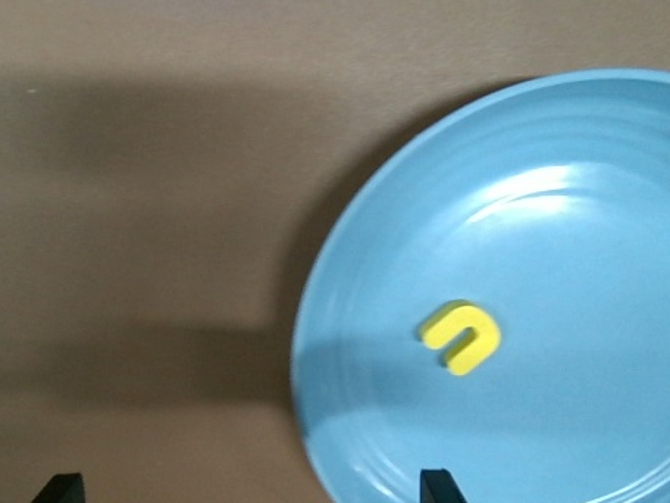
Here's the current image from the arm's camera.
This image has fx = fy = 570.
**Does the spot at (171, 68) fall at a range of less than 7.9 cm from the camera?
A) Yes
B) No**
B)

**The spot at (616, 439) vs the spot at (119, 124): is the first one nearer the camera?
A) No
B) Yes**
A)

**Give the 3D distance separating the spot at (171, 68) and the spot at (240, 306).
A) 8.7 cm
B) 17.7 cm**
A)

